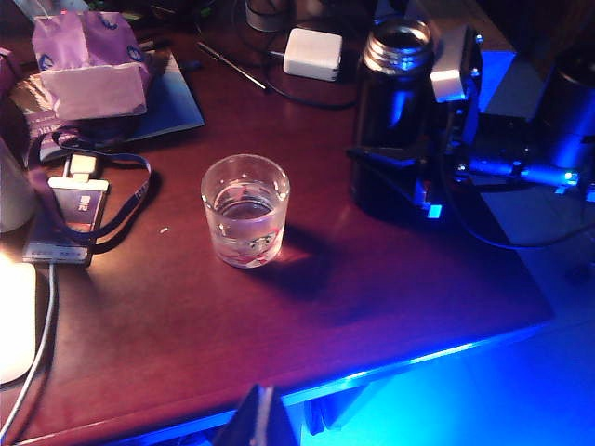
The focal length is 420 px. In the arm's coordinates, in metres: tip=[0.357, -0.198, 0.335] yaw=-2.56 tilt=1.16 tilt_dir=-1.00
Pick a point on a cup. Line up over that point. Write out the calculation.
Cup: at (246, 210)
Where the gripper would land: below the image
Error right in the image ≈ -0.046 m
Error up in the image ≈ 0.245 m
Image right, in the arm's axes = (cos(yaw), sin(yaw)) = (cos(-2.56), sin(-2.56)) = (-0.836, -0.549)
Image up, in the arm's axes = (-sin(yaw), cos(yaw)) = (0.549, -0.836)
Move = error right * image right + error up * image up = -0.046 * (-0.836, -0.549) + 0.245 * (0.549, -0.836) = (0.173, -0.180) m
Target = tip + move = (0.357, -0.198) + (0.173, -0.180) = (0.530, -0.378) m
Distance to move = sqrt(0.173^2 + (-0.180)^2) = 0.250 m
Lined up before the move (within 0.02 m)? 0.250 >= 0.02, so no
